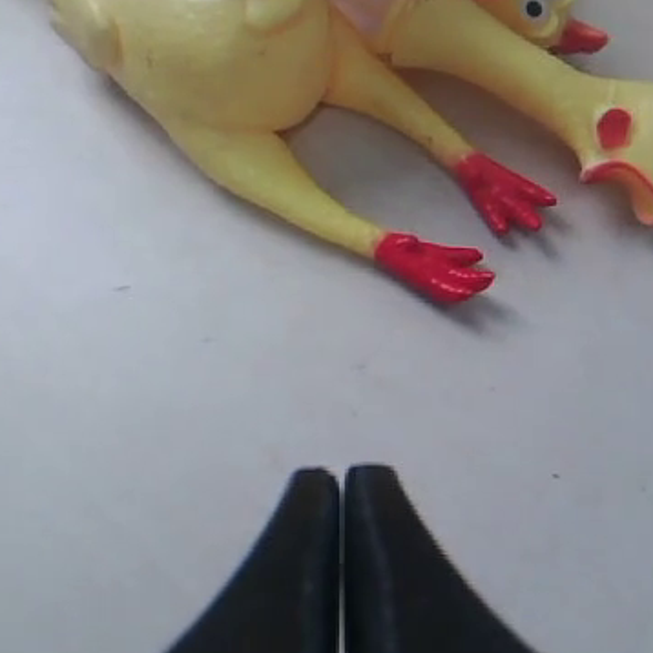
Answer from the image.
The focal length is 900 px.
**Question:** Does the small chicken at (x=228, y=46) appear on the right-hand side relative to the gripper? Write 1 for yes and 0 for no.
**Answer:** 0

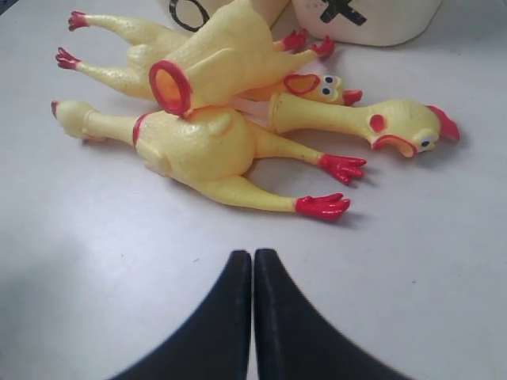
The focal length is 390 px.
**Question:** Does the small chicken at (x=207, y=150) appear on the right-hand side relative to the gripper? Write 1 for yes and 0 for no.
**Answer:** 0

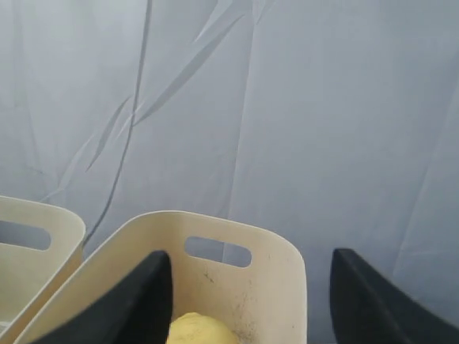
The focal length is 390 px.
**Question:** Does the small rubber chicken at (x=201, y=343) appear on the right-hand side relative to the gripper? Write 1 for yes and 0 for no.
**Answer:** 0

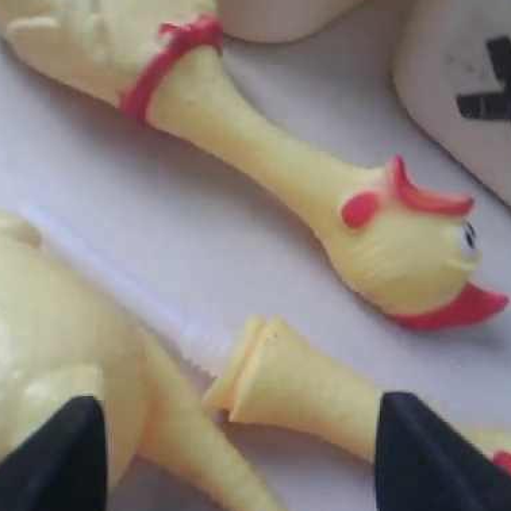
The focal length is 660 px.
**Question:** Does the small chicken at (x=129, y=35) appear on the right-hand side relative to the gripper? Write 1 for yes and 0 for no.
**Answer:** 0

